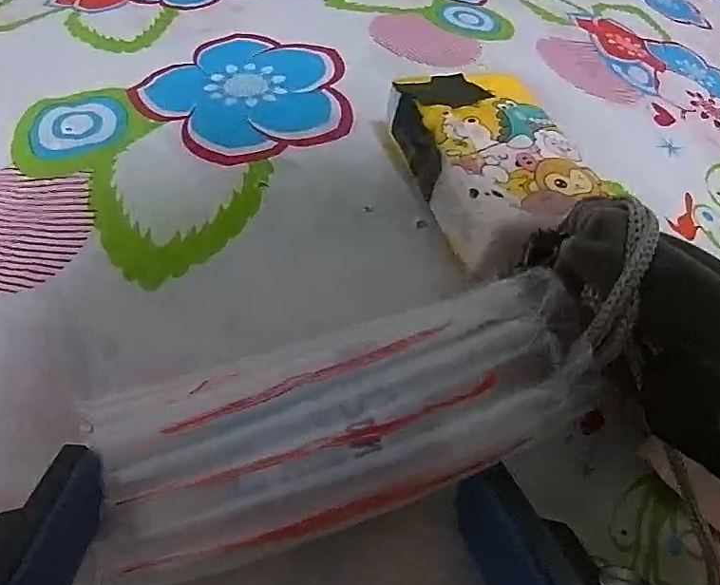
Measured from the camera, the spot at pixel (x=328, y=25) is 0.257 metres away.
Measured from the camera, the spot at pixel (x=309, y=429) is 0.109 metres away.
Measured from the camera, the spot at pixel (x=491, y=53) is 0.258 metres away.
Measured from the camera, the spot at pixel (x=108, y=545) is 0.099 metres away.
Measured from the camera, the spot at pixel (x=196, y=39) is 0.237 metres away.
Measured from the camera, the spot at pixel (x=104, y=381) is 0.129 metres away.
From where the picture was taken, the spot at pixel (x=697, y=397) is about 0.094 metres away.
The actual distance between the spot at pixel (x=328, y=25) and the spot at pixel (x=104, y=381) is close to 0.201 metres.
